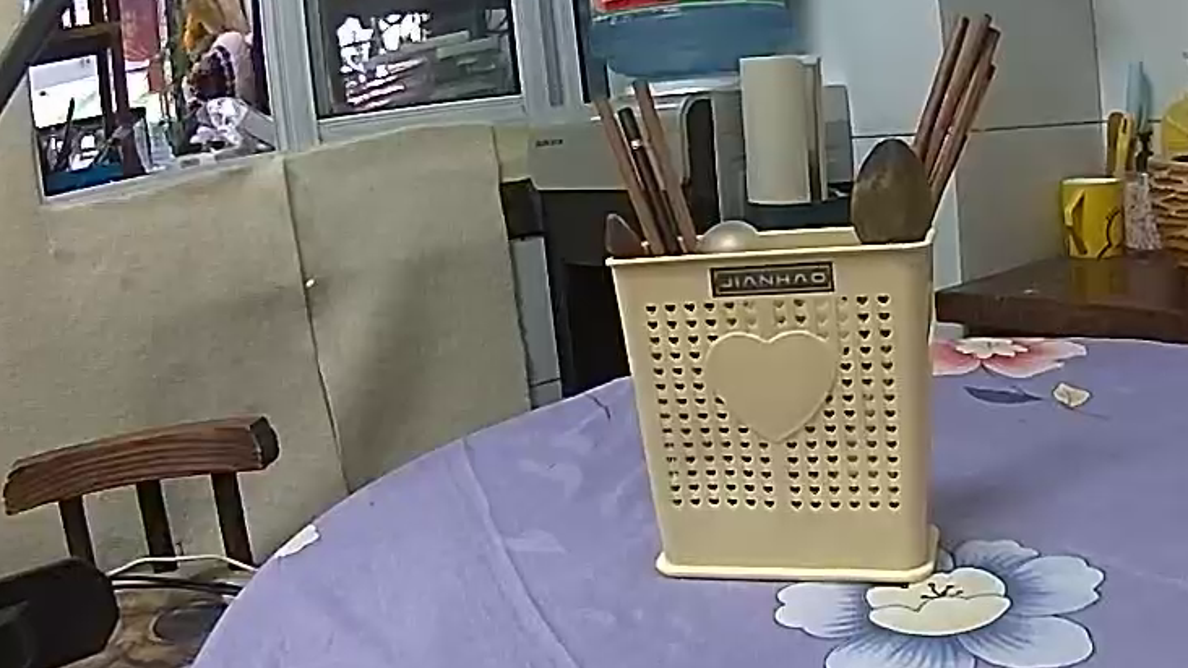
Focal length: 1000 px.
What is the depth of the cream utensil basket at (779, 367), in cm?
45.2
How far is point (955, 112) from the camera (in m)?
0.448
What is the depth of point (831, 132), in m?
1.236
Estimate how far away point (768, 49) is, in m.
1.215
